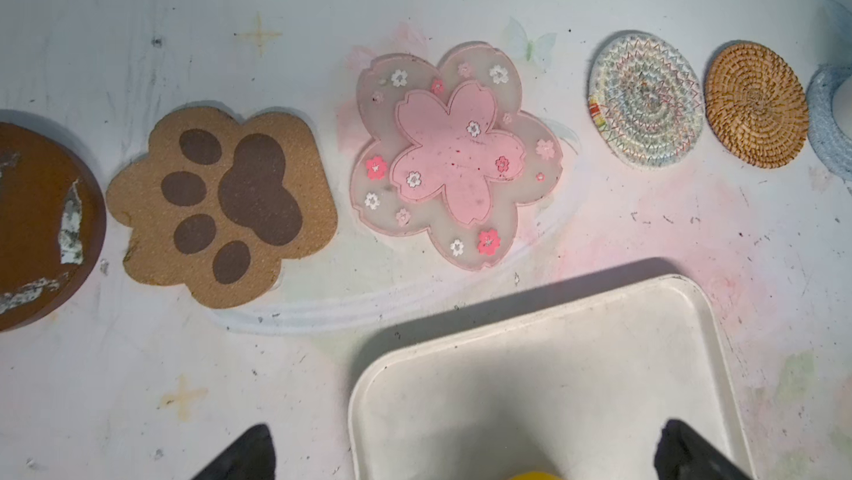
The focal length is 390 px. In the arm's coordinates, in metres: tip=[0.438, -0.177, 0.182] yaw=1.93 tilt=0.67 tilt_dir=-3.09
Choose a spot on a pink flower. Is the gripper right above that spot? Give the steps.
Pink flower: at (456, 154)
Going straight down, the gripper lands at: (401, 336)
Offset right in the image: about 0.037 m
Offset up in the image: about 0.116 m
Image right, in the arm's axes = (cos(yaw), sin(yaw)) = (cos(1.93), sin(1.93)) = (-0.352, 0.936)
Image up, in the arm's axes = (-sin(yaw), cos(yaw)) = (-0.936, -0.352)
Move = offset right * image right + offset up * image up = 0.037 * (-0.352, 0.936) + 0.116 * (-0.936, -0.352) = (-0.122, -0.006) m
Target = tip + move = (0.438, -0.177) + (-0.122, -0.006) = (0.316, -0.183) m
Length of the move = sqrt((-0.122)^2 + (-0.006)^2) = 0.122 m
Lined up (within 0.02 m)? 0.122 >= 0.02, so no
